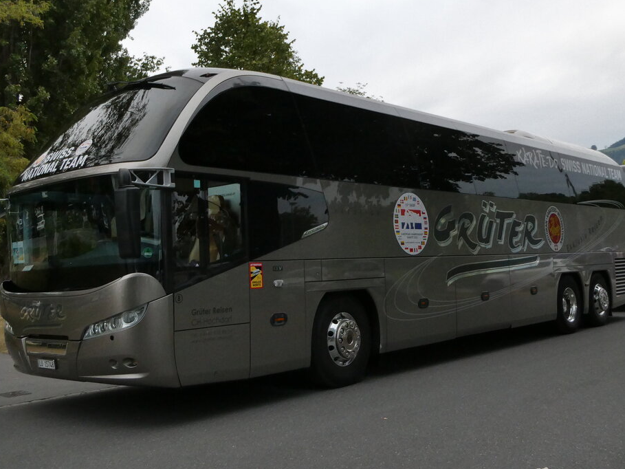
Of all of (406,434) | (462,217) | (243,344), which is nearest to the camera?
(406,434)

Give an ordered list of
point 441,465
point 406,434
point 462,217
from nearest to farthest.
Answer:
point 441,465 < point 406,434 < point 462,217

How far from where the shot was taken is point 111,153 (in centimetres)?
715

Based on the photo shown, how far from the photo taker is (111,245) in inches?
270

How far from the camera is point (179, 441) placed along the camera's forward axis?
249 inches

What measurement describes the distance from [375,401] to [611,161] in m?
11.0

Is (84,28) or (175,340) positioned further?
(84,28)

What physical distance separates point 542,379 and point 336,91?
13.4ft

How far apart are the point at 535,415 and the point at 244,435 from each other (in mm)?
2566

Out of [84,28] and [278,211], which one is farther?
[84,28]

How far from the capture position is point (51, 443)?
6.39 m

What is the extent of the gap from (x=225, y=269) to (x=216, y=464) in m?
2.29

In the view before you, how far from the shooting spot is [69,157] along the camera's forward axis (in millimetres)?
7551

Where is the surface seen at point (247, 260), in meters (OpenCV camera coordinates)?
(-0.65, 0.26, 7.59)

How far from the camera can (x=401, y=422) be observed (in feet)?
22.0

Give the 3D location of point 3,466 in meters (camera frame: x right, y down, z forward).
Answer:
(-2.30, 1.72, 5.65)

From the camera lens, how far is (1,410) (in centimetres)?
808

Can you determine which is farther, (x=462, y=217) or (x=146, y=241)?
(x=462, y=217)

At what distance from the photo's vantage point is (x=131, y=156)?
6970 mm

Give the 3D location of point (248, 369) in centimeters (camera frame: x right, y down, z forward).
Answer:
(-63, 133, 752)

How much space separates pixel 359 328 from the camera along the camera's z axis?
8.98 meters

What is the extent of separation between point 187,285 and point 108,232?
86 centimetres

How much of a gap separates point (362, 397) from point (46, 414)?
3249mm
